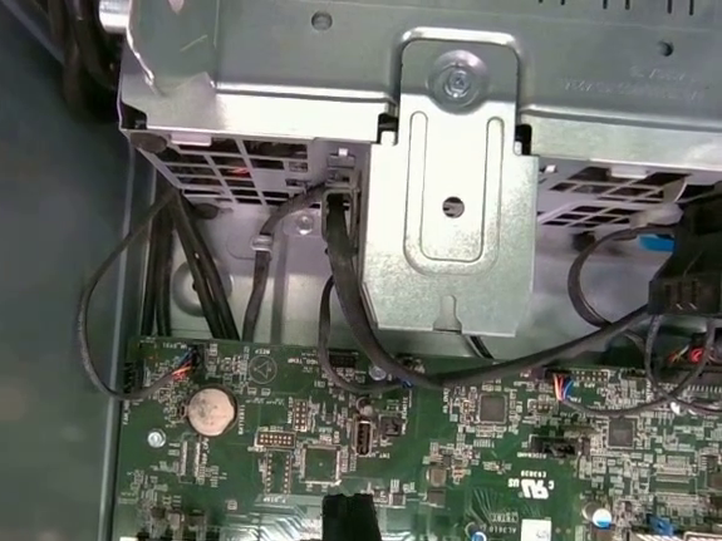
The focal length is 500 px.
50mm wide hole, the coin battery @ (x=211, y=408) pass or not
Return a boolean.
true
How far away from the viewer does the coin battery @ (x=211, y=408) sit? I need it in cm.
around 21cm
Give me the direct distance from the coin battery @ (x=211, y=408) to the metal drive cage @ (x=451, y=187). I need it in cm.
around 13cm
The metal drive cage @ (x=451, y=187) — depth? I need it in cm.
around 14cm
